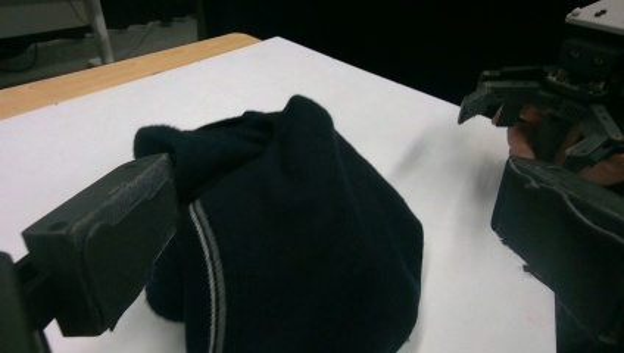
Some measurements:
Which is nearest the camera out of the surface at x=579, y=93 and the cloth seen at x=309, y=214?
cloth seen at x=309, y=214
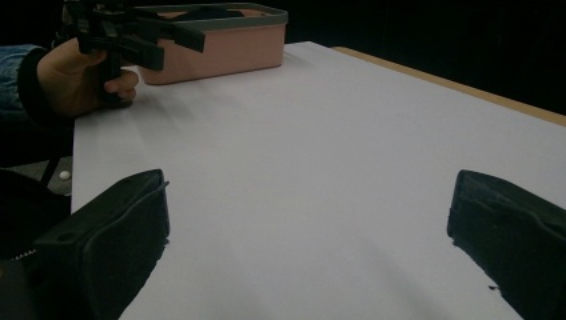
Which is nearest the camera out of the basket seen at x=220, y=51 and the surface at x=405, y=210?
surface at x=405, y=210
